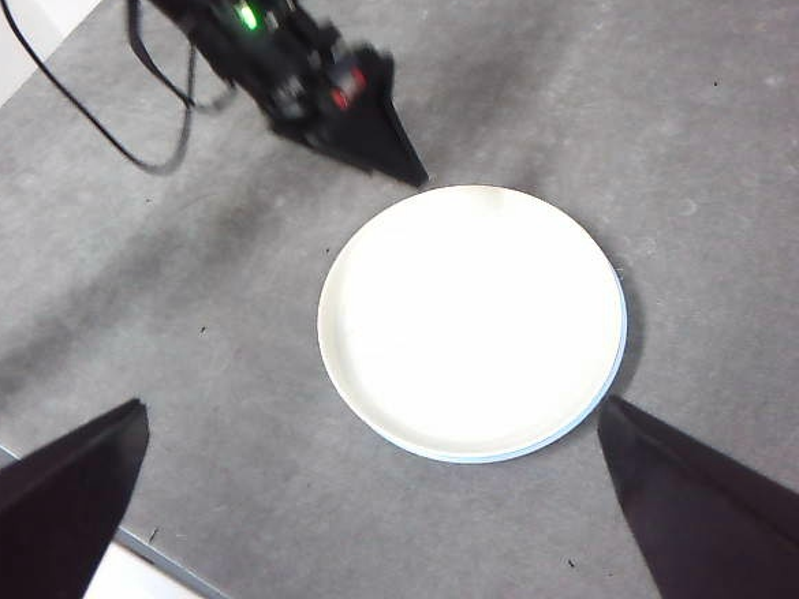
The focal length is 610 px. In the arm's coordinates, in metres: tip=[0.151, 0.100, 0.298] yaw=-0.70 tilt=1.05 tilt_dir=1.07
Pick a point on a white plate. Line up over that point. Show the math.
White plate: at (473, 322)
Spot straight below the gripper: below the image
Gap right in the image ≈ -0.015 m
Gap up in the image ≈ 0.182 m
Image right, in the arm's axes = (cos(yaw), sin(yaw)) = (cos(-0.70), sin(-0.70)) = (0.765, -0.644)
Image up, in the arm's axes = (-sin(yaw), cos(yaw)) = (0.644, 0.765)
Move = gap right × image right + gap up × image up = -0.015 × (0.765, -0.644) + 0.182 × (0.644, 0.765) = (0.106, 0.149) m
Target = tip + move = (0.151, 0.100) + (0.106, 0.149) = (0.257, 0.249) m
Length of the move = √(0.106² + 0.149²) = 0.183 m
Lined up before the move (within 0.02 m)? 0.183 ≥ 0.02, so no
